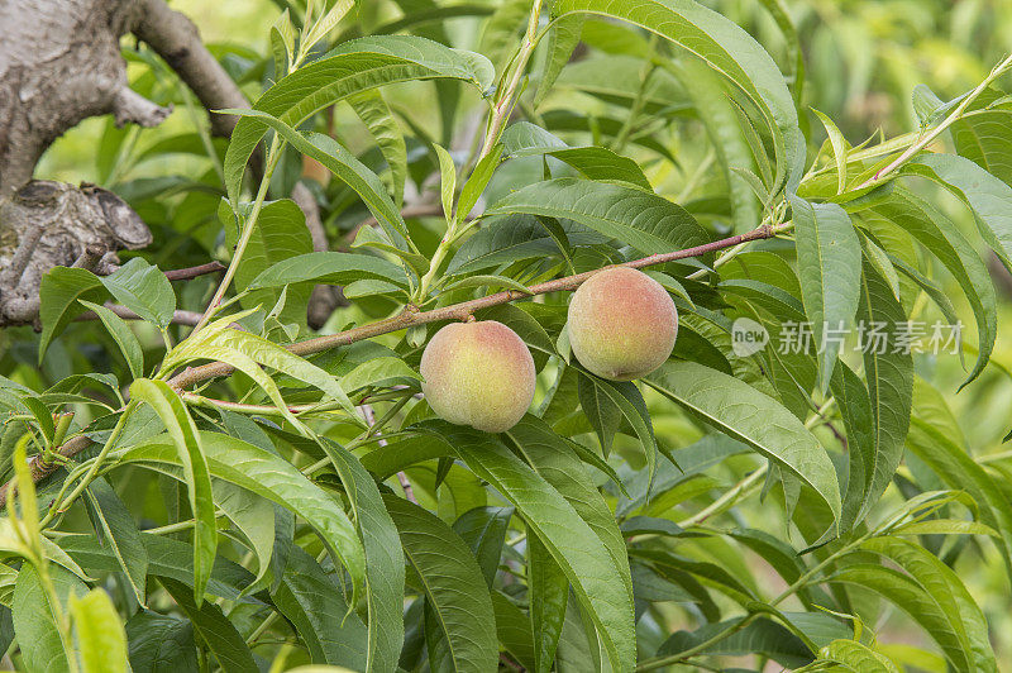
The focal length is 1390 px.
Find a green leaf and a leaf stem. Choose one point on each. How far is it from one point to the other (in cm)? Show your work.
Green leaf: pixel (349, 81), depth: about 71.1 cm
Leaf stem: pixel (246, 233), depth: about 75.7 cm
Gap across the image: about 9.6 cm
Depth gap = 75.7 - 71.1 = 4.6 cm
Straight-line distance = sqrt(gap across the image^2 + depth gap^2) = sqrt(9.6^2 + 4.6^2) = 10.6 cm
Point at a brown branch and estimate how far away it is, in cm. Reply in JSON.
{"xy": [405, 320], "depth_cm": 69.9}
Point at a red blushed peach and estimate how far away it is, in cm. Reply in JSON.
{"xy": [478, 376], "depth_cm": 65.6}
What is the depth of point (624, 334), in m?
0.660
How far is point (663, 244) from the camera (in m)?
0.702
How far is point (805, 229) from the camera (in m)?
0.643
